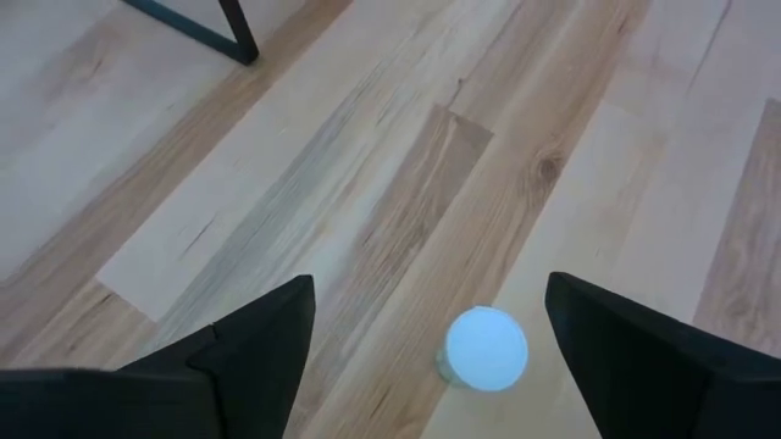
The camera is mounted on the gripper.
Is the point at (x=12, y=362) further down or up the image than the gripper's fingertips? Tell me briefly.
In the image, the point at (x=12, y=362) appears further down.
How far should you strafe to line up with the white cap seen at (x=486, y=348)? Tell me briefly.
20 millimeters to the right, roughly.
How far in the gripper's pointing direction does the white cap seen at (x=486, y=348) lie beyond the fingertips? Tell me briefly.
Still 11 millimeters.
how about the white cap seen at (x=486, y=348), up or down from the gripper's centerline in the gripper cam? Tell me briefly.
Camera frame says down.
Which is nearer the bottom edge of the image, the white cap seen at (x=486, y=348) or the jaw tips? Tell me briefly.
The white cap seen at (x=486, y=348) is nearer the bottom of the image than the jaw tips.
